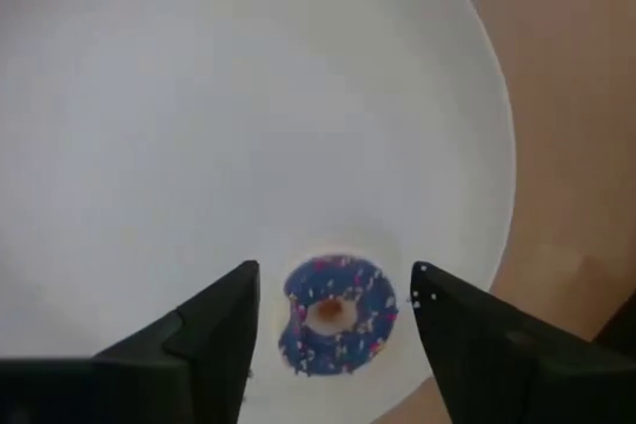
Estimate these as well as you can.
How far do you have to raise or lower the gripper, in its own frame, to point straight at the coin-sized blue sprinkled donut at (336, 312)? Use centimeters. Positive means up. -3.0
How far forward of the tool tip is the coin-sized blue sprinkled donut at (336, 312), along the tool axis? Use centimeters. 2.2
